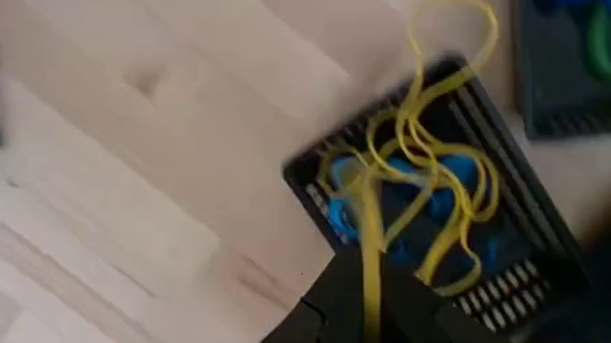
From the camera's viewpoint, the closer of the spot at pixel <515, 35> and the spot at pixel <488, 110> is the spot at pixel <488, 110>.
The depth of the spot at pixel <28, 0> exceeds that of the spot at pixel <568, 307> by 56 millimetres.
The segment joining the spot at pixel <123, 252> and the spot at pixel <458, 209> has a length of 232 millimetres.
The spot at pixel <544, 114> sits 255 millimetres from the camera.
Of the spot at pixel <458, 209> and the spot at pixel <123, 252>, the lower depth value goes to the spot at pixel <458, 209>.
